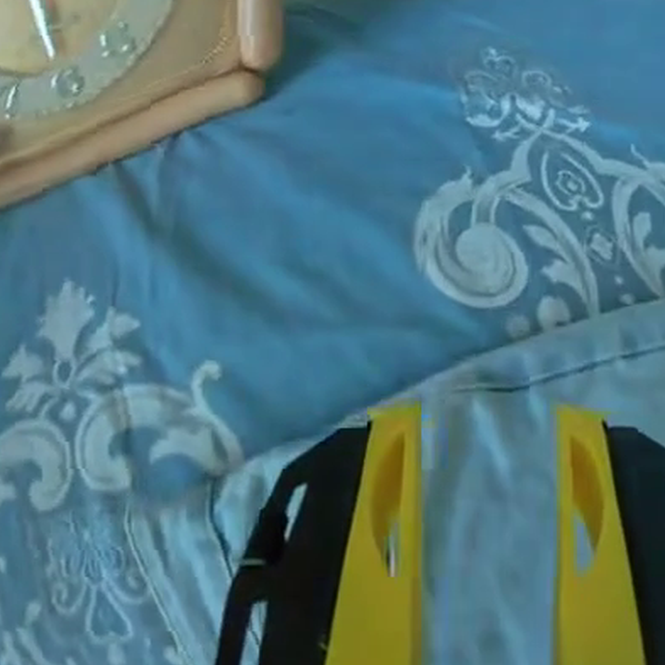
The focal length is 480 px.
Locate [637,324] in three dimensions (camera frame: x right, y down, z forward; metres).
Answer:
(0.222, -0.014, 0.304)

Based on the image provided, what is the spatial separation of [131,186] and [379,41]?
287 mm

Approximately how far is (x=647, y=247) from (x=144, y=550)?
45.3cm

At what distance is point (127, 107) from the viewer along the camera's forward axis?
462mm

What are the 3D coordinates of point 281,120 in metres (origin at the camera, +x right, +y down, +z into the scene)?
(-0.056, -0.200, 0.445)

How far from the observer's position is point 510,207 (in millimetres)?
363

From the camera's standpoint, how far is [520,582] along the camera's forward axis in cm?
25.3

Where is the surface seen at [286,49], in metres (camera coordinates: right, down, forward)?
(-0.067, -0.308, 0.491)

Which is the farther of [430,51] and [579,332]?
[430,51]

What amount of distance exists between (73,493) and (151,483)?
0.253 ft

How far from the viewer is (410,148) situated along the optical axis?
403 mm

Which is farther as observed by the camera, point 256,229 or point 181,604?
point 256,229

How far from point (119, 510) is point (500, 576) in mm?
278

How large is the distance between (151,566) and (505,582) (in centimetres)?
24.8

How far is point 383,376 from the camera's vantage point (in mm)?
327

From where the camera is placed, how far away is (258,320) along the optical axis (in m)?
0.363

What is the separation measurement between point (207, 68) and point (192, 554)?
431mm

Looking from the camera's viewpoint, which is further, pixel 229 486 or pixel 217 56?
pixel 217 56

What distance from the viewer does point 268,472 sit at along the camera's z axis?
0.316 m

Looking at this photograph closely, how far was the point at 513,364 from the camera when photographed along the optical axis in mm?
311

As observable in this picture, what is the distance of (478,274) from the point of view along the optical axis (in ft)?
1.127
